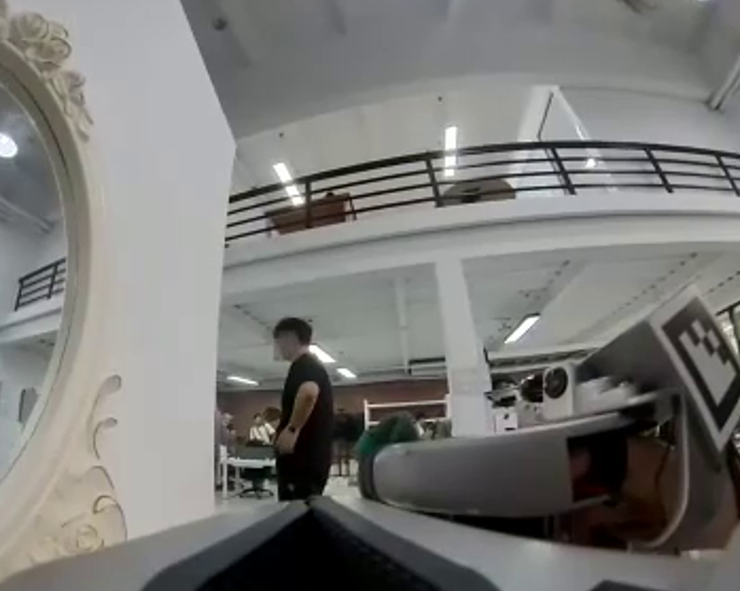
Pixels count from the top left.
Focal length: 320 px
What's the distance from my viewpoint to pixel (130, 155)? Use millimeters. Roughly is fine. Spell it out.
Four hundred seventy-three millimetres

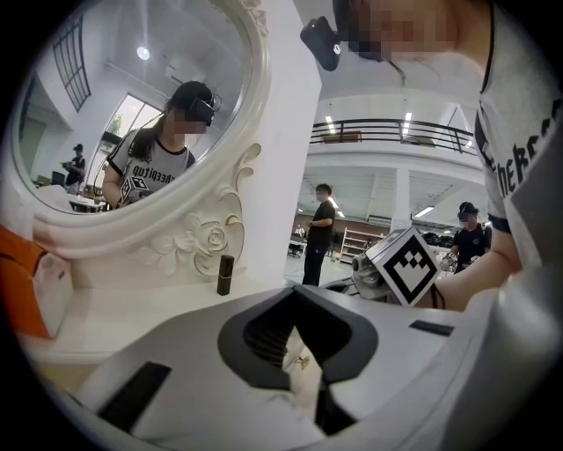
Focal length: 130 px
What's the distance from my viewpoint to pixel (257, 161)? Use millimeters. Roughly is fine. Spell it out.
Three hundred thirty-six millimetres

